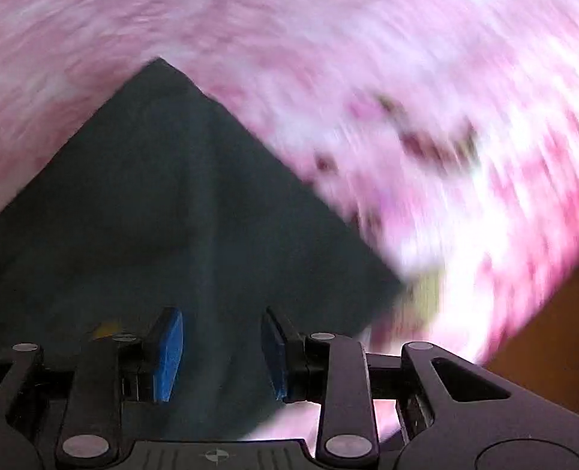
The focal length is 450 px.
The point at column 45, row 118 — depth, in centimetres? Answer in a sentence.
The depth of the point at column 45, row 118 is 37.8 centimetres.
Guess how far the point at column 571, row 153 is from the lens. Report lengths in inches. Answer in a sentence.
Measured from the camera, the point at column 571, row 153 is 11.8 inches away.
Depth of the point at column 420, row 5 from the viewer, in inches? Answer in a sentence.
In camera coordinates, the point at column 420, row 5 has a depth of 15.1 inches.
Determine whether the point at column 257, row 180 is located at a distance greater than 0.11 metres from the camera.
yes
